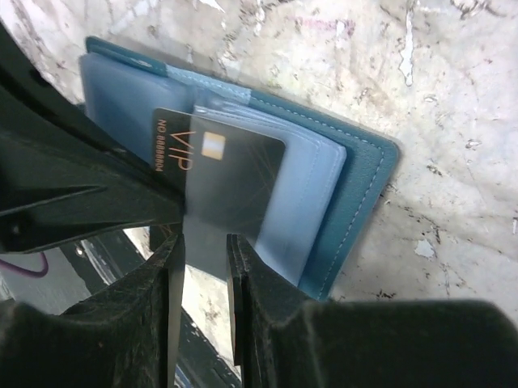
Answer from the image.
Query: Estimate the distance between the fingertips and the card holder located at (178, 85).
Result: 6.7 cm
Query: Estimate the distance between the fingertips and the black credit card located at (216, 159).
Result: 3.4 cm
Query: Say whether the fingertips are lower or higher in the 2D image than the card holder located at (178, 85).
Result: lower
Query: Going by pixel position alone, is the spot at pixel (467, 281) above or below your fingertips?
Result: below
